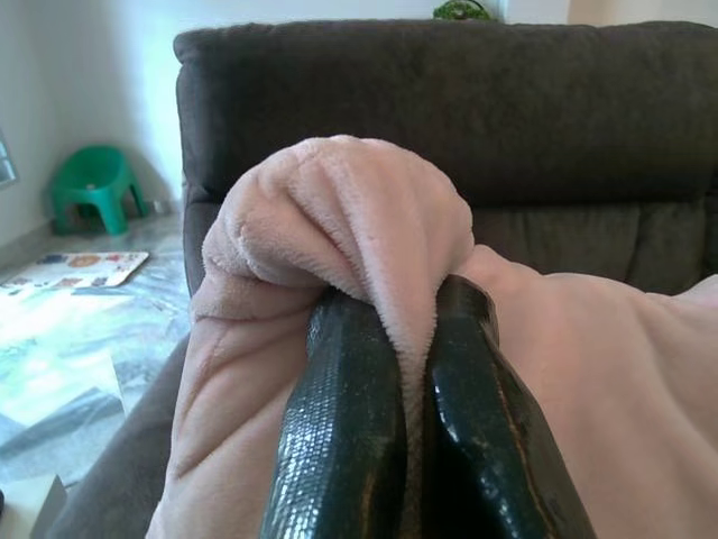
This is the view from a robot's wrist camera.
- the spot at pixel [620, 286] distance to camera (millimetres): 131
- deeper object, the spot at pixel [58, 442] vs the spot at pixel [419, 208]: spot at pixel [58, 442]
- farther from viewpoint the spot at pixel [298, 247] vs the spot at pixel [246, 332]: spot at pixel [246, 332]
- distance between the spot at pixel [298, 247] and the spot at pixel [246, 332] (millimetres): 32
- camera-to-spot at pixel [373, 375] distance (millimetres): 59
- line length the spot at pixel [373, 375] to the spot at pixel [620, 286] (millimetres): 104
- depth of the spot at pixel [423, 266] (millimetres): 72
